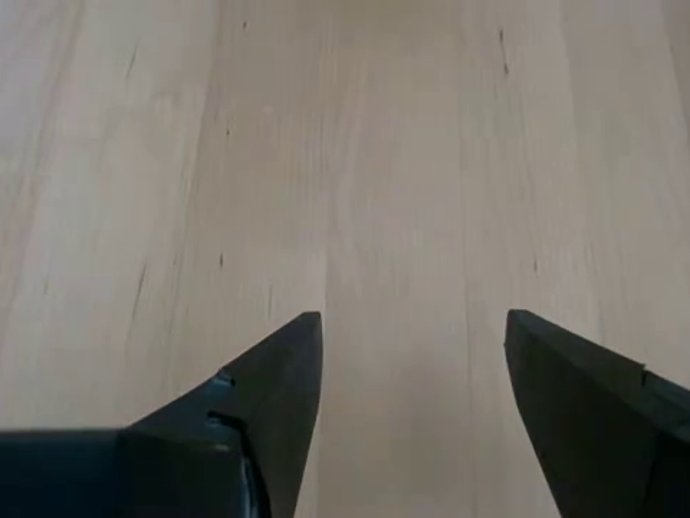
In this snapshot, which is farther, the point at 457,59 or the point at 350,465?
the point at 457,59

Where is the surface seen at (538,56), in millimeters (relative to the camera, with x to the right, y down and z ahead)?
(78, -82, 186)

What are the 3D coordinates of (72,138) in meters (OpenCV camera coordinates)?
(-0.092, -0.041, 0.161)

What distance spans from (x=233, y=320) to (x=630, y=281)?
0.448ft

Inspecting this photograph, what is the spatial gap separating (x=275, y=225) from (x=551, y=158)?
0.345 feet

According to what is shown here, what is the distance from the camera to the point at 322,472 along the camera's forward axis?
136 mm

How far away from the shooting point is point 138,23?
0.578ft

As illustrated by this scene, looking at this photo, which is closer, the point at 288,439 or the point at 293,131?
the point at 288,439

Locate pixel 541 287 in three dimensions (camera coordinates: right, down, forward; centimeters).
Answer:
(6.7, 1.0, 15.7)

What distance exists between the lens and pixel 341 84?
0.574 feet

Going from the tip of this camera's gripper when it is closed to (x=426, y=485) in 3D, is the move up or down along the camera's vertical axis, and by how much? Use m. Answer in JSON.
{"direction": "down", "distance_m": 0.049}

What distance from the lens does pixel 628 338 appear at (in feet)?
0.51

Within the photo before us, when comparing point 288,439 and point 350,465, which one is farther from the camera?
point 350,465

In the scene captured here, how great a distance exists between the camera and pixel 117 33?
0.17 m

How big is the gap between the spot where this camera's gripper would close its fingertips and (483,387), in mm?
53

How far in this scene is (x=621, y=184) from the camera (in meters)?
0.17

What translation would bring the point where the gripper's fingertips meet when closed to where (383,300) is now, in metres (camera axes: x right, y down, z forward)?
(-0.003, -0.005, 0.044)

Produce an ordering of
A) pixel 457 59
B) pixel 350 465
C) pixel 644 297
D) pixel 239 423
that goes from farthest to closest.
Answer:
pixel 457 59
pixel 644 297
pixel 350 465
pixel 239 423

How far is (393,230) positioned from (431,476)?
0.08 meters

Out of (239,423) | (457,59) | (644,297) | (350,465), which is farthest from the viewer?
(457,59)

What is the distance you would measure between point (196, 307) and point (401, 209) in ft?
0.24

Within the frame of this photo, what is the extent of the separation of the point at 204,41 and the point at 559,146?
0.457 feet

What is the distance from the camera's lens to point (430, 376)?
14.6cm

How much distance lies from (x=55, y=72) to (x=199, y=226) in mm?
78

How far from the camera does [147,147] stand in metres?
0.16

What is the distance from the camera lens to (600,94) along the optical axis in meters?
0.18

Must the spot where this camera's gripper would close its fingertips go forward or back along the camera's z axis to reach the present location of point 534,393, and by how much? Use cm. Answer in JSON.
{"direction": "back", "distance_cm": 2.0}
